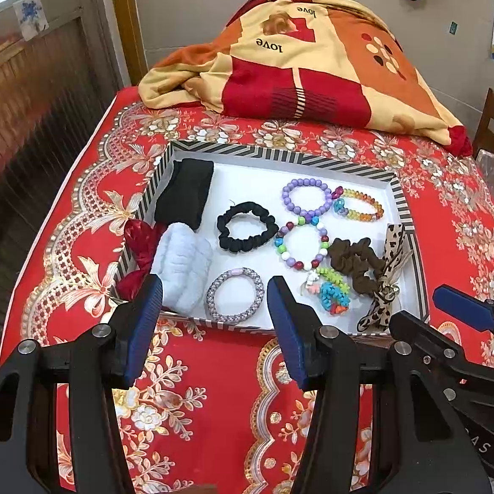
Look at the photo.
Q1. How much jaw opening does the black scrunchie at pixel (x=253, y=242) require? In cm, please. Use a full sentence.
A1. For the black scrunchie at pixel (x=253, y=242), the width is 6.7 cm.

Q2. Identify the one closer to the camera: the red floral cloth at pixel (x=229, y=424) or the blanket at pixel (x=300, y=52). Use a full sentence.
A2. In this photo, of the red floral cloth at pixel (x=229, y=424) and the blanket at pixel (x=300, y=52), the one closer to the camera is the red floral cloth.

